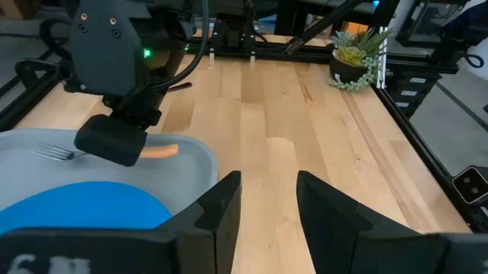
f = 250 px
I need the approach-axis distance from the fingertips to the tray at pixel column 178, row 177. roughly 9.2 inches
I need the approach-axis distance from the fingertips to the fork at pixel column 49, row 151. roughly 10.1 inches
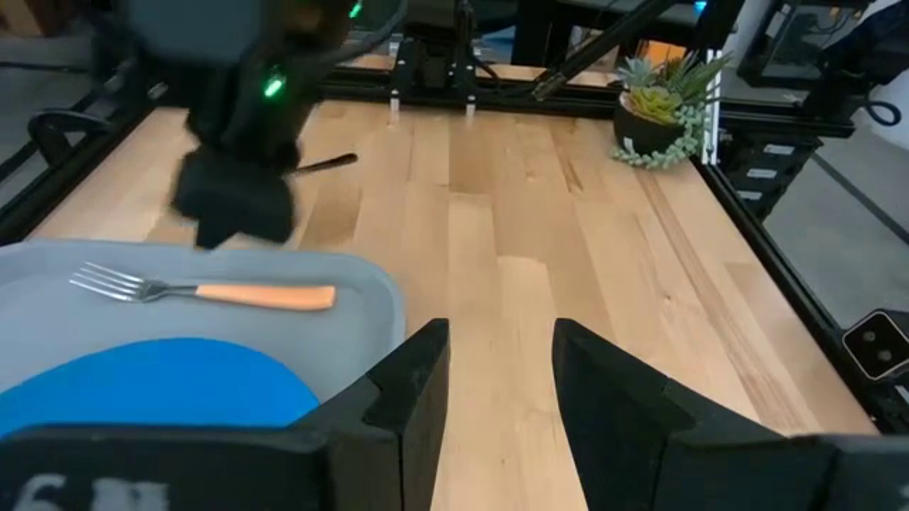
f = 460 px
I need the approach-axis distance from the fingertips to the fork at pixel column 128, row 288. roughly 10.0 inches
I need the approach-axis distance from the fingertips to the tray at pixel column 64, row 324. roughly 8.5 inches
